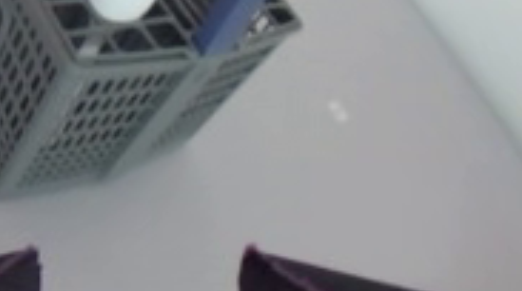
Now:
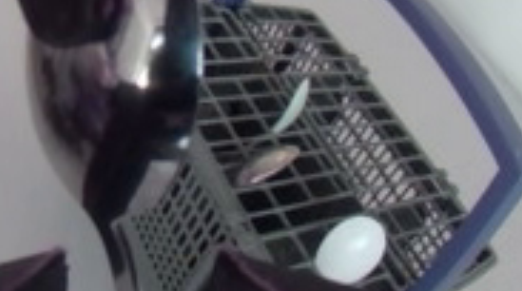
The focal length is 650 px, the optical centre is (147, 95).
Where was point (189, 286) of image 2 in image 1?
out of view
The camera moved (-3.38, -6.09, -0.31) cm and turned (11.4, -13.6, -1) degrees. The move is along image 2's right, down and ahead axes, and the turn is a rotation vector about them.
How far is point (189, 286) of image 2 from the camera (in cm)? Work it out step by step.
Same point in image 1: out of view, so can't triangulate
Depth by eye: about 33.8 cm
